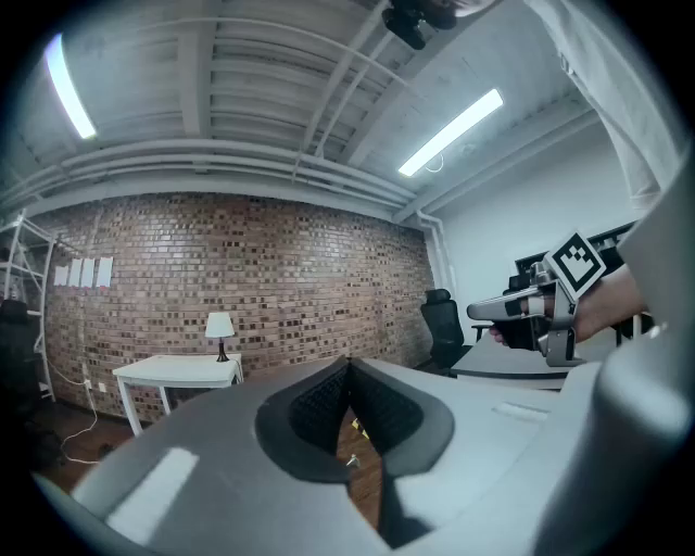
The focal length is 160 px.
- Depth of the spot at pixel (414, 144) from the viewer? Roughly is fine. Reply in plain English.
- Estimated at 175 cm.
- More than 300 cm between the camera and the spot at pixel (323, 292)? True or false?
- false
- Find the distance between the spot at pixel (450, 234) and the camera. Roughly is fine. Reply in plain English.
- 247 cm or so.
- what is distance between the spot at pixel (323, 239) and the spot at pixel (323, 292)
Roughly is fine. Reply in plain English.
- The distance is about 63 cm.
- For this image, determine the depth of the spot at pixel (471, 343). Roughly is fine. Reply in plain English.
- It's 215 cm away.
- What's the distance between the spot at pixel (414, 144) and the spot at pixel (450, 234)? Roughly is fine. Reply in plain English.
- The distance is about 153 cm.
- How far does the spot at pixel (323, 239) lie from the point of view of this shot? Roughly is fine. Reply in plain English.
- It's about 190 cm away.
